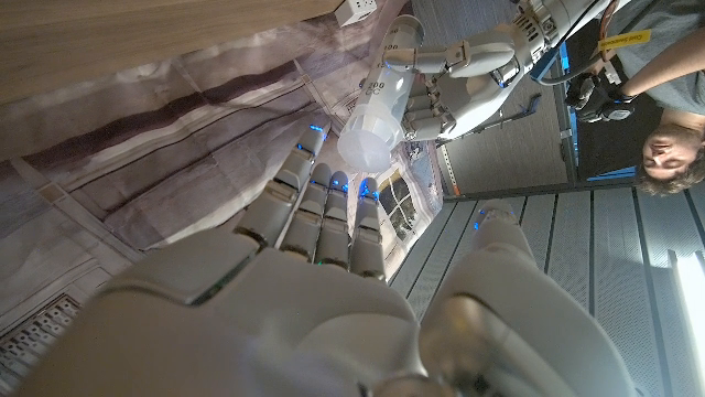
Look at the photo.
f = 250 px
Input: Depth-wise, which is further back, point column 407, row 275 or point column 138, row 208?
Output: point column 407, row 275
Input: Depth-wise, which is further back, point column 631, row 226 or point column 83, row 179?
Output: point column 631, row 226
Input: Depth-wise, which is further back, point column 412, row 257 or point column 98, row 215?
Output: point column 412, row 257
Input: How far does point column 151, row 150 lie from the point of view of this shot?
Output: 0.447 m
Input: How far does point column 631, row 226 sit from point column 151, row 150?
Output: 2.169 m
Input: dist point column 83, row 179 to point column 138, row 208?
Output: 0.079 m
Input: From point column 407, row 275, how far is point column 98, row 215?
Output: 1.868 m
